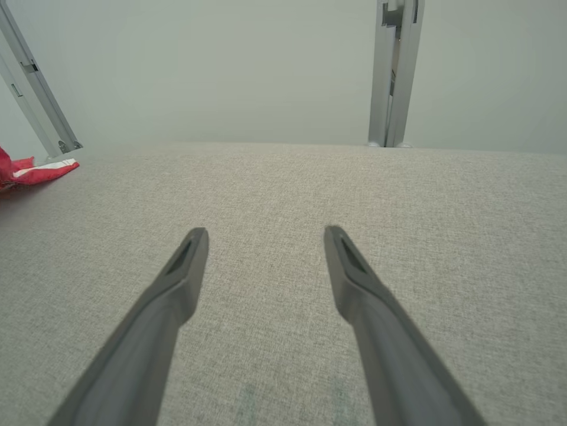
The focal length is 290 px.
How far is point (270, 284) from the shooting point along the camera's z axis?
0.212 m

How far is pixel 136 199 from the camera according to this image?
0.325 metres

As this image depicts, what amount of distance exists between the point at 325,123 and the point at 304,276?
53.7 centimetres

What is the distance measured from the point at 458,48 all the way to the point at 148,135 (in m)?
0.785

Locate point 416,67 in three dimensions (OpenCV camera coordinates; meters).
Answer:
(0.248, -0.272, 0.562)

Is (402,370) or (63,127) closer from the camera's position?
(402,370)

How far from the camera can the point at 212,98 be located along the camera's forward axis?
2.372 feet

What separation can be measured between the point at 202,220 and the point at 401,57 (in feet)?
1.666

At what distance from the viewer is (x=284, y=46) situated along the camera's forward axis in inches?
23.77

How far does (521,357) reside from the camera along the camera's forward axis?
162 mm

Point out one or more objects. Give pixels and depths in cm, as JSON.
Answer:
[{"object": "pale wall", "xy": [233, 59], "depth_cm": 64.9}]

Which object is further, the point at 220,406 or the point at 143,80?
the point at 143,80

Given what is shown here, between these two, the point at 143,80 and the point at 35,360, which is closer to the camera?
the point at 35,360

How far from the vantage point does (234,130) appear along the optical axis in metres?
0.760

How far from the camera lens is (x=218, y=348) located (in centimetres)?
18.0

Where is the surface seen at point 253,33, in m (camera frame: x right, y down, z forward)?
(-0.064, -0.378, 0.604)

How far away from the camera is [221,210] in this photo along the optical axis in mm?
289

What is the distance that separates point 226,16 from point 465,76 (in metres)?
0.480
